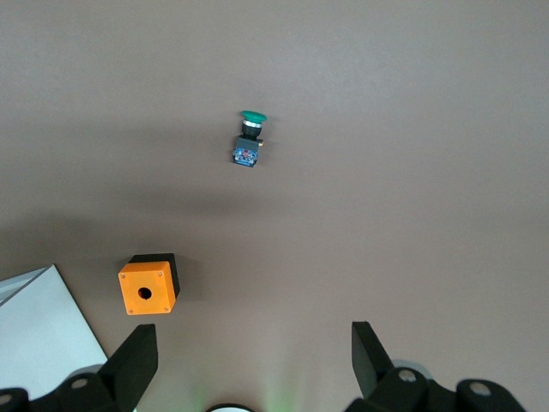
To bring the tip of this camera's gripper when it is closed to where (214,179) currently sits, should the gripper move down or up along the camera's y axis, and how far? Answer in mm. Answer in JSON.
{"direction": "up", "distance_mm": 104}

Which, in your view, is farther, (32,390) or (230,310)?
(230,310)

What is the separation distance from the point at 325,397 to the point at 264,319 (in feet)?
0.75

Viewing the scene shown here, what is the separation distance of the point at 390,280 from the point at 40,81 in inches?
25.54

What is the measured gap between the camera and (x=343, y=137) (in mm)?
518

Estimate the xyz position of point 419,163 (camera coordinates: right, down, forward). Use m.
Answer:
(0.230, -0.070, 0.531)

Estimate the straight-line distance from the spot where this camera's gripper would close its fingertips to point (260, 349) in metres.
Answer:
0.52

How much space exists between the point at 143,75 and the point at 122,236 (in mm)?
266

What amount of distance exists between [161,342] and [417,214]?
20.71 inches

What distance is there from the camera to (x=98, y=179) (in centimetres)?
53.4

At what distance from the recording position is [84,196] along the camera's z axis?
21.36 inches

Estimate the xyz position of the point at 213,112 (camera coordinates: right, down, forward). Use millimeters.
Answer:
(-96, -144, 504)

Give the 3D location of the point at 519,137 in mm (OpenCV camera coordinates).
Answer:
(384, -110, 520)

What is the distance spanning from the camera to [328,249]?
1.891 ft

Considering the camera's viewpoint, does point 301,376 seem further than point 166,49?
Yes

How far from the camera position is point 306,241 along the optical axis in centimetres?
57.1

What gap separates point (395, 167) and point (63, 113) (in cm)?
52.5

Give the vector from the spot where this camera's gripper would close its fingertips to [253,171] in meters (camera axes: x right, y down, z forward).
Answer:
(-0.026, -0.117, 0.369)

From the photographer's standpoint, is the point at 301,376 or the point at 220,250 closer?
the point at 220,250

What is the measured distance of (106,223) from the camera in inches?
21.95

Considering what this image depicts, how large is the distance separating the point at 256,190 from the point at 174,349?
1.170 feet

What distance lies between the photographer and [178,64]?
1.583 feet

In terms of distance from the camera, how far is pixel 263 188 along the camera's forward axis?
54.2 centimetres

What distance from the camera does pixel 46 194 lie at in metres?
0.54

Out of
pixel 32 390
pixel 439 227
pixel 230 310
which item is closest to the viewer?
pixel 32 390

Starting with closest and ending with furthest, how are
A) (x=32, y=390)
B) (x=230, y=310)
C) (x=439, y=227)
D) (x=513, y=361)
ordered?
1. (x=32, y=390)
2. (x=439, y=227)
3. (x=230, y=310)
4. (x=513, y=361)

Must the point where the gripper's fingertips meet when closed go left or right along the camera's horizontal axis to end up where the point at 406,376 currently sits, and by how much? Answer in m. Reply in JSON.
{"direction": "right", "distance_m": 0.051}
